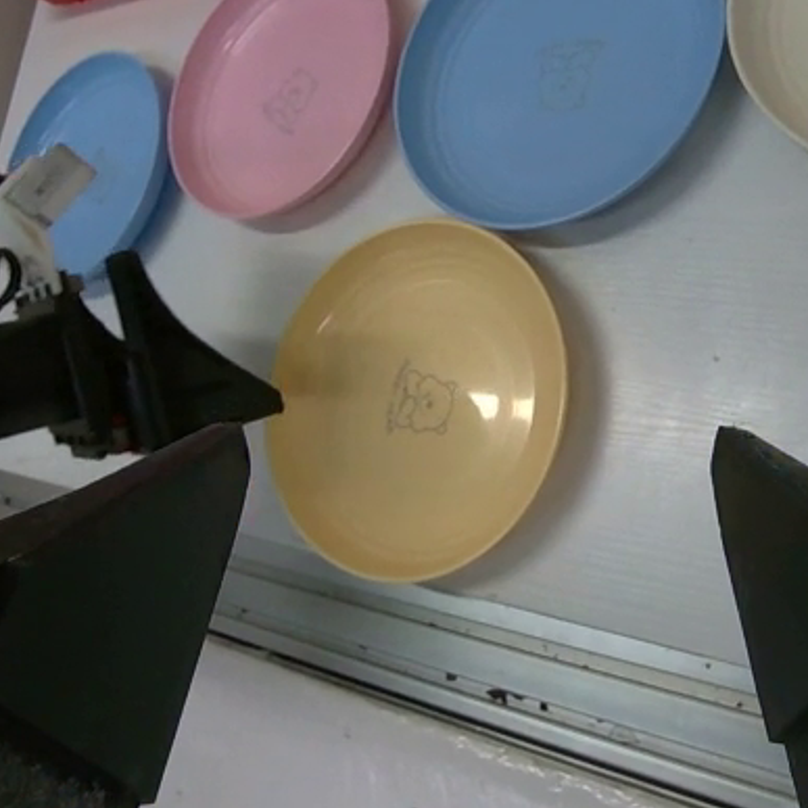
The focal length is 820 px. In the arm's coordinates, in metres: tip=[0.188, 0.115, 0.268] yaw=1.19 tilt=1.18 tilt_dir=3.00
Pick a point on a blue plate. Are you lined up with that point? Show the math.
Blue plate: pixel (560, 59)
Where the gripper would land if it went straight down: (781, 507)
Gap right in the image: about -0.101 m
Gap up in the image: about 0.253 m
Image right, in the arm's axes = (cos(yaw), sin(yaw)) = (cos(1.19), sin(1.19)) = (0.372, 0.928)
Image up, in the arm's axes = (-sin(yaw), cos(yaw)) = (-0.928, 0.372)
Move = gap right * image right + gap up * image up = -0.101 * (0.372, 0.928) + 0.253 * (-0.928, 0.372) = (-0.272, 0.000) m
Target = tip + move = (0.188, 0.115) + (-0.272, 0.000) = (-0.084, 0.115) m
Distance to move = sqrt((-0.272)^2 + 0.000^2) = 0.272 m
Lined up (within 0.02 m)? 0.272 >= 0.02, so no
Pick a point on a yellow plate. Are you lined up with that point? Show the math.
Yellow plate: pixel (420, 368)
Where the gripper would land if it went straight down: (781, 507)
Gap right in the image: about -0.192 m
Gap up in the image: about 0.082 m
Image right, in the arm's axes = (cos(yaw), sin(yaw)) = (cos(1.19), sin(1.19)) = (0.372, 0.928)
Image up, in the arm's axes = (-sin(yaw), cos(yaw)) = (-0.928, 0.372)
Move = gap right * image right + gap up * image up = -0.192 * (0.372, 0.928) + 0.082 * (-0.928, 0.372) = (-0.148, -0.148) m
Target = tip + move = (0.188, 0.115) + (-0.148, -0.148) = (0.040, -0.033) m
Distance to move = sqrt((-0.148)^2 + (-0.148)^2) = 0.209 m
Lined up (within 0.02 m)? 0.209 >= 0.02, so no
